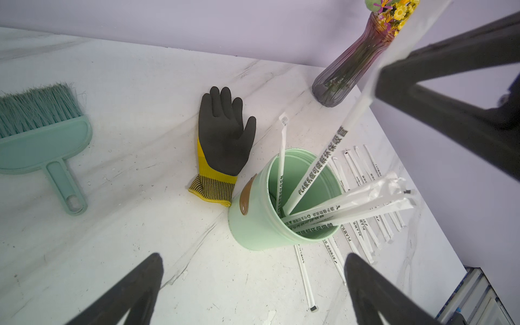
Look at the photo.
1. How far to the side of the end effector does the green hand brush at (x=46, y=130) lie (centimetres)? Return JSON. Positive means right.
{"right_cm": -29.6}
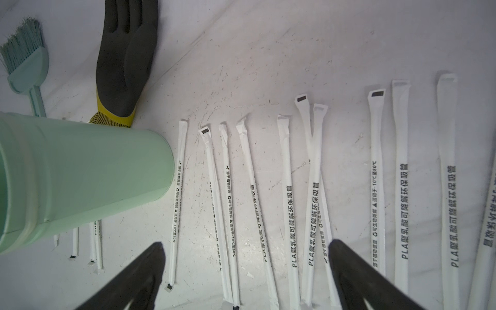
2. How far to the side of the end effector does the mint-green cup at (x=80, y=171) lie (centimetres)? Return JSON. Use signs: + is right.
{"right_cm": -14.2}
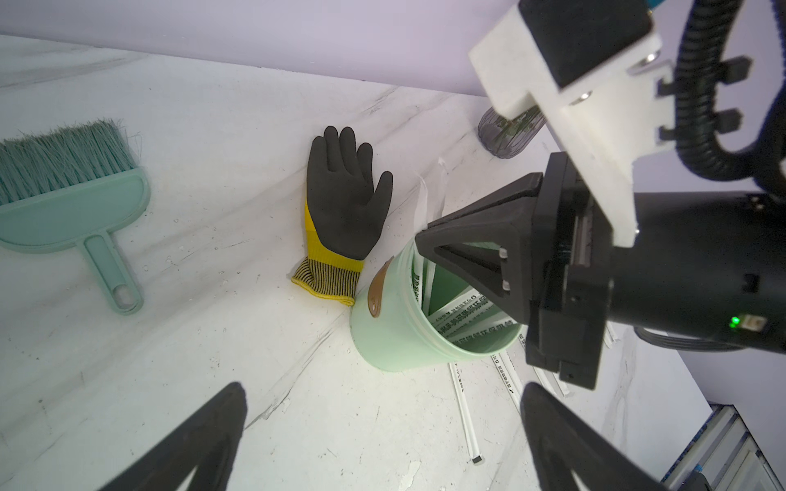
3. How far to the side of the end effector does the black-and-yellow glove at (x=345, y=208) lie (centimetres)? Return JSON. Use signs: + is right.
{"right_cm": -5.3}
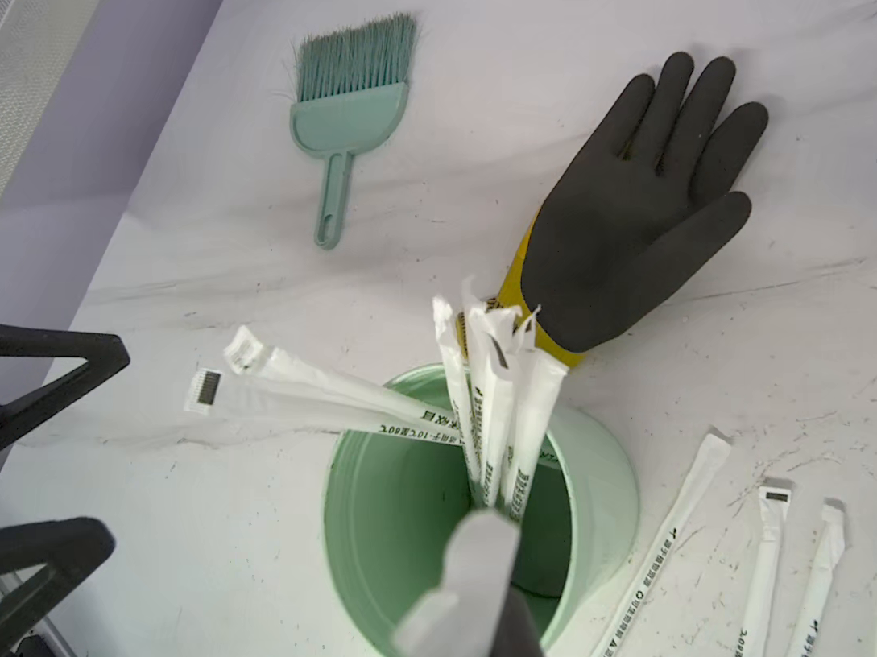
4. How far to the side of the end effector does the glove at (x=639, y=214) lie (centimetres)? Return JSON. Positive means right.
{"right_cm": 9.8}
